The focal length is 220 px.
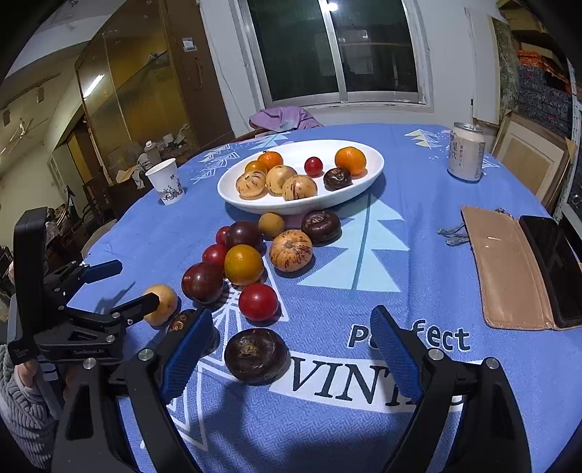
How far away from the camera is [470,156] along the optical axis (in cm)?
24.4

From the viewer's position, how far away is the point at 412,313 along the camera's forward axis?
14.7 cm

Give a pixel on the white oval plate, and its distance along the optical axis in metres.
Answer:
[233, 191], 0.337 metres

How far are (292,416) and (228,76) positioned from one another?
1.715m

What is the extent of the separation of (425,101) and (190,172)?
1.447m

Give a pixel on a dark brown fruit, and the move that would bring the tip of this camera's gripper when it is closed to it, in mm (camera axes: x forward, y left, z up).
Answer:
(256,355), offset (3, 24, -33)

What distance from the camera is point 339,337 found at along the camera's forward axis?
0.153 m

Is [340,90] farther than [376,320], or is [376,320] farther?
[340,90]

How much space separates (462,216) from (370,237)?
13.0 cm

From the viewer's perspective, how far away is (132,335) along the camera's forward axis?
0.181 metres

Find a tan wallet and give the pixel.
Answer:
(509, 269)

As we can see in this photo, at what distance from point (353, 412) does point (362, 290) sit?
0.100 m

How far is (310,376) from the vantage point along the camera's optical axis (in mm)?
133

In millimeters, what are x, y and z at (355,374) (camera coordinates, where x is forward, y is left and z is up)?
(125, -41, -82)

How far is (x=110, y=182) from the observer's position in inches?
53.80

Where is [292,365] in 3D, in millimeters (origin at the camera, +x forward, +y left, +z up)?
(143, 0, -82)

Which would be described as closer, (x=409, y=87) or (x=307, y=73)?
(x=409, y=87)

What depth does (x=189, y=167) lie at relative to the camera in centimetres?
60.6

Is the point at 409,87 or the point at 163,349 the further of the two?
the point at 409,87

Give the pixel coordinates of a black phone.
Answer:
[555, 266]

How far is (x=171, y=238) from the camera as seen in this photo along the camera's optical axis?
1.010 ft

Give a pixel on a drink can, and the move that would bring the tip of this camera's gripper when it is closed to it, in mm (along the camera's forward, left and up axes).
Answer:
[466, 152], offset (114, -268, 184)
